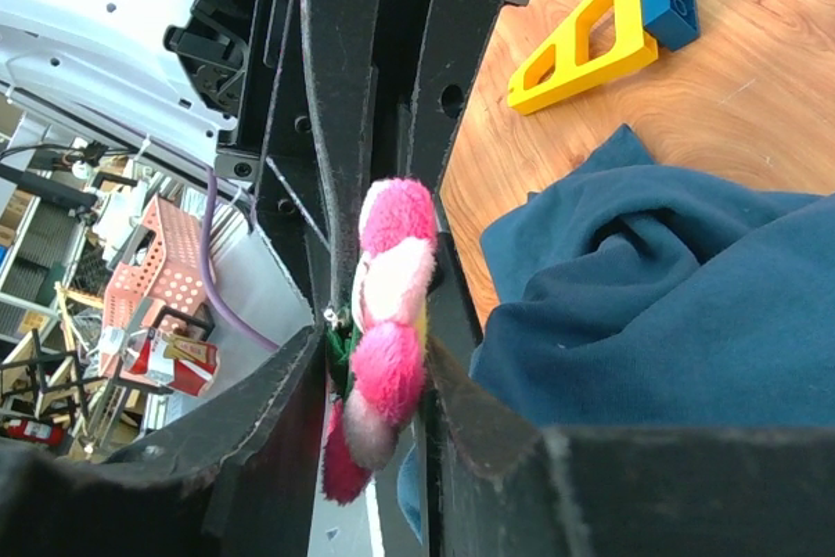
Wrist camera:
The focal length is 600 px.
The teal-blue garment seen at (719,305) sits 10.2 centimeters from the gripper's fingertips.
